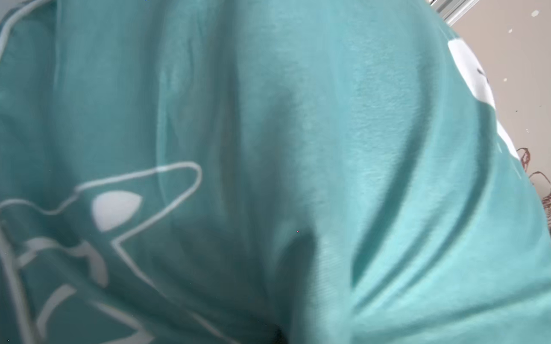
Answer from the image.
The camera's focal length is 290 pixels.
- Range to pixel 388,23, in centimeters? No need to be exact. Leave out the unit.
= 11
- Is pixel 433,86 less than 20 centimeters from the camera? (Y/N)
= Y.
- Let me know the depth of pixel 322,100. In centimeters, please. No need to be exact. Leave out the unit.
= 8
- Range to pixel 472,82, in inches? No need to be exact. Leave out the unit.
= 5
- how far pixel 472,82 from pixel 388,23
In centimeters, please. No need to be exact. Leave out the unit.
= 5
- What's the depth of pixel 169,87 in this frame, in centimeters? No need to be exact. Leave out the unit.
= 10
